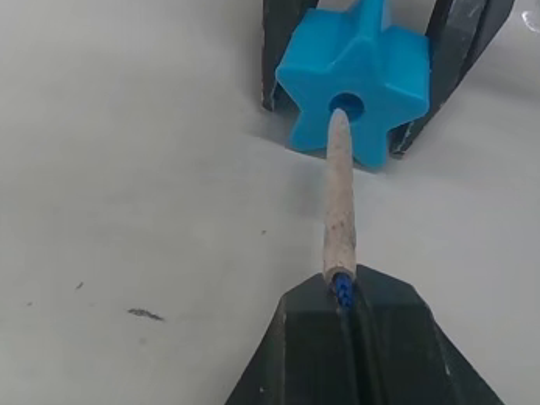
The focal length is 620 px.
The cyan block at column 352, row 95 sits one hundred thirty-six millimetres from the camera.
The spot at pixel column 333, row 211 and the spot at pixel column 380, row 59 differ in depth, and the closer of them is the spot at pixel column 333, row 211.
Along the camera's viewing axis, the spot at pixel column 410, row 231 is one hundred thirty-six millimetres out.
Of the pair the spot at pixel column 537, row 214 and the spot at pixel column 333, row 190, the one farther out is the spot at pixel column 537, row 214.
